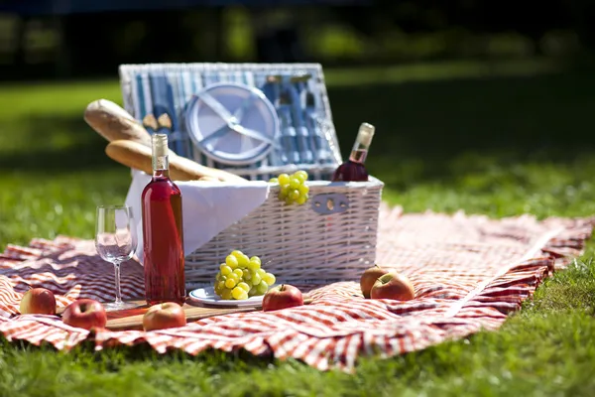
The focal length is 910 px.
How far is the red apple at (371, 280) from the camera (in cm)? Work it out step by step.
Edge pixels: (384, 268), (363, 297)
Real span ≈ 12.9 cm
Span in the image = √((384 - 363)² + (297 - 268)²) = 36 px
Depth = focal length × real span / span in the image = 910 × 12.9 / 36 = 326.1 cm
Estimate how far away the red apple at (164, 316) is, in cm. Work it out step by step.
Edge pixels: (142, 321), (186, 315)
Real span ≈ 14.0 cm
Span in the image = √((186 - 142)² + (321 - 315)²) = 44 px
Depth = focal length × real span / span in the image = 910 × 14.0 / 44 = 289.5 cm
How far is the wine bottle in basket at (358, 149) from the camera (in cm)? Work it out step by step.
Edge pixels: (363, 122), (354, 181)
Real span ≈ 24.6 cm
Span in the image = √((363 - 354)² + (181 - 122)²) = 60 px
Depth = focal length × real span / span in the image = 910 × 24.6 / 60 = 373.1 cm
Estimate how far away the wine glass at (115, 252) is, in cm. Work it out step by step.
Edge pixels: (115, 205), (117, 310)
Real span ≈ 34.8 cm
Span in the image = √((117 - 115)² + (310 - 205)²) = 105 px
Depth = focal length × real span / span in the image = 910 × 34.8 / 105 = 301.6 cm
